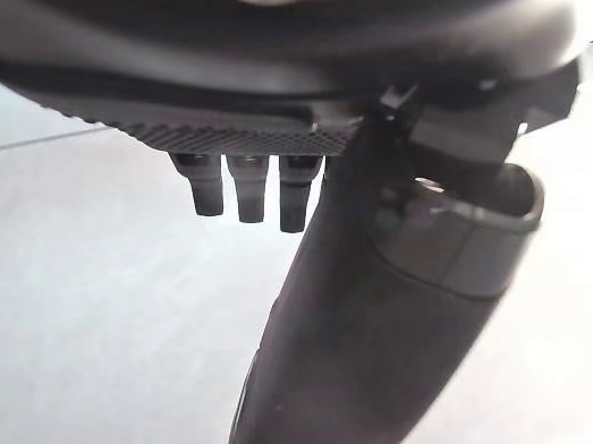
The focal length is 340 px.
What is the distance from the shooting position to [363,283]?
0.06 m

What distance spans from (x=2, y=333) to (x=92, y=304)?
0.12 metres

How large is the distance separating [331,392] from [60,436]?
1.799 ft

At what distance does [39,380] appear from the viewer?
0.46 meters

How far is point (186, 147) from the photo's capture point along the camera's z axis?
0.277 ft

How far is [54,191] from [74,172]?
4.4 centimetres

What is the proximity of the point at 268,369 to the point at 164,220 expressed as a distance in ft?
1.72

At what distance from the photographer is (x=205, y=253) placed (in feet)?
1.80

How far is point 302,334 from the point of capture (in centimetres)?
7.3

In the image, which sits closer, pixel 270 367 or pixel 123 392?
pixel 270 367

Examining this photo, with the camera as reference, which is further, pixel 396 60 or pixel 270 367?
pixel 270 367

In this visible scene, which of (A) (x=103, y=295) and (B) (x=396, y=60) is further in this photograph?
(A) (x=103, y=295)

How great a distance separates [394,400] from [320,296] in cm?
2.7

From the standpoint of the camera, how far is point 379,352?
6.4cm

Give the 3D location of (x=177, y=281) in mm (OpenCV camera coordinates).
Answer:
(-187, 94, 529)

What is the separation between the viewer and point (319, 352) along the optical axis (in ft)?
0.23

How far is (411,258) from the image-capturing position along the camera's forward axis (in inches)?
2.18

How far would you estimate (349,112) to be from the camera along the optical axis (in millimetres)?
56

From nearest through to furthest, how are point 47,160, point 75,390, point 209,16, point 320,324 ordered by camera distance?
point 209,16 < point 320,324 < point 75,390 < point 47,160

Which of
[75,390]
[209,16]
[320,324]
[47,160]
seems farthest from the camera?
[47,160]

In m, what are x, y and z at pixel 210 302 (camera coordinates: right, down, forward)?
(-0.133, 0.126, 0.521)

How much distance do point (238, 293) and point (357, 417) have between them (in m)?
0.47

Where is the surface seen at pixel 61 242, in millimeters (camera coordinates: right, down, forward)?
(-370, 34, 534)
